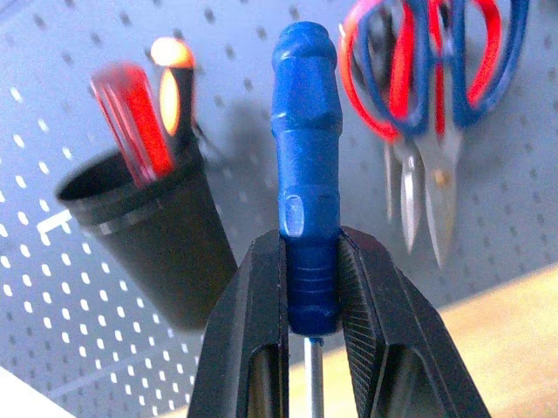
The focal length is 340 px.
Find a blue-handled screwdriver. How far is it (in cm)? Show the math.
Location: (305, 174)
Endpoints: (280, 219), (339, 219)
Apparent size = 339 - 280 = 59 px
Actual size ≈ 1.6 cm
Depth = focal length × actual size / apparent size = 340 × 1.6 / 59 = 9.2 cm
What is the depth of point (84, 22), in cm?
22.8
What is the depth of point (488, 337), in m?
0.298
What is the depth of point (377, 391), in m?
0.064
